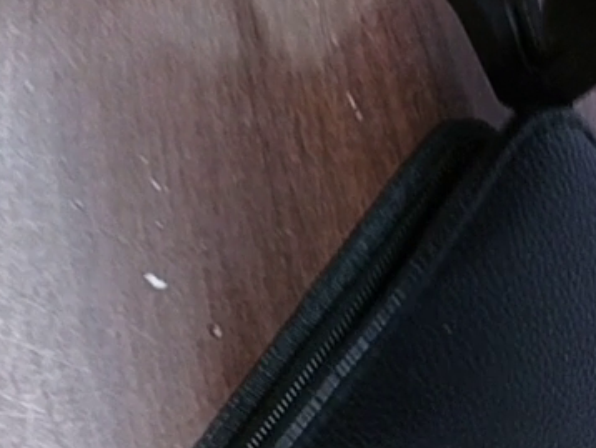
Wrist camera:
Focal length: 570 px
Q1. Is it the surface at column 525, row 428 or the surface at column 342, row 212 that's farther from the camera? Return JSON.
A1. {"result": "surface at column 342, row 212"}

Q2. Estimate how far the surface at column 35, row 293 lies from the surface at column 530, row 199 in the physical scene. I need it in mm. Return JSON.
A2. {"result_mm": 124}

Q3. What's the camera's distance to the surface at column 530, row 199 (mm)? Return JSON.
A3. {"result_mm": 120}

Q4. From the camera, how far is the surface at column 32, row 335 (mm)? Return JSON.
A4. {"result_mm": 135}

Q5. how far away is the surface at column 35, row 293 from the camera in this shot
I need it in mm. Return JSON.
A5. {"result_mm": 135}

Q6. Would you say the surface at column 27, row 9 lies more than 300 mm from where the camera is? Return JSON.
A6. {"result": false}

